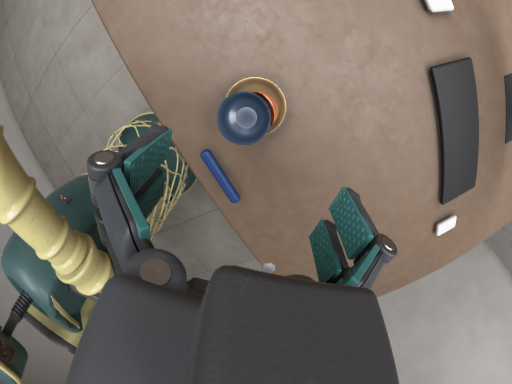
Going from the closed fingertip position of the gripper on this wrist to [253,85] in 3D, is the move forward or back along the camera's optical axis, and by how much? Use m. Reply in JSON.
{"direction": "forward", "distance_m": 0.257}

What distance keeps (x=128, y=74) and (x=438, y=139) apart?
5.075 ft

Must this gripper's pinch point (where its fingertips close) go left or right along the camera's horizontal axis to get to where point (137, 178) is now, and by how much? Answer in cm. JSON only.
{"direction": "left", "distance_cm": 5.1}

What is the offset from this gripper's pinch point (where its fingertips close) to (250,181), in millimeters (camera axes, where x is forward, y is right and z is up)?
(394, -10, 25)

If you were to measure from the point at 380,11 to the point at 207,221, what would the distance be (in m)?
1.58

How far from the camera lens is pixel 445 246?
0.64 metres

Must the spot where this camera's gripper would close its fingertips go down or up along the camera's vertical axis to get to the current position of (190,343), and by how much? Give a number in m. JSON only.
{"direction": "down", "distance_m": 0.031}

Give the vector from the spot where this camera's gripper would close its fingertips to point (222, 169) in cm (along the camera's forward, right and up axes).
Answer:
(37.1, -7.7, 5.3)

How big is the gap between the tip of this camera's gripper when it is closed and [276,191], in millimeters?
409

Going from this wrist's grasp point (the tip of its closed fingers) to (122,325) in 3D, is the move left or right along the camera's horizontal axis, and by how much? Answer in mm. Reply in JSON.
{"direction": "left", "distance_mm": 23}

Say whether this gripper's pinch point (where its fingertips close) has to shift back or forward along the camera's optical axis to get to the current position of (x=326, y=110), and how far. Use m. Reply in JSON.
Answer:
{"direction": "forward", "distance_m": 0.288}

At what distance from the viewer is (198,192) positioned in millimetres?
1447

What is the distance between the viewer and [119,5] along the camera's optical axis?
0.947 feet

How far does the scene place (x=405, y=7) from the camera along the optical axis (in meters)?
0.26

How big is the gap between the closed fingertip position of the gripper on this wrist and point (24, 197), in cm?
36.5

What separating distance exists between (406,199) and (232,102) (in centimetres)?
55.8

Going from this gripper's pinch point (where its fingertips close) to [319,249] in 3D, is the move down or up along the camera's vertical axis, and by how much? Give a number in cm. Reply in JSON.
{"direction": "down", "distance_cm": 4.0}

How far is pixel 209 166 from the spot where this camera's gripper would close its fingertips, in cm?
37.4

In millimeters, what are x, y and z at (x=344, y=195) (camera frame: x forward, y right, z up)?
(127, 57, -2)

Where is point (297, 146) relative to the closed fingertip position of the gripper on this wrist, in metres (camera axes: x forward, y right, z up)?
(0.338, 0.099, 0.104)
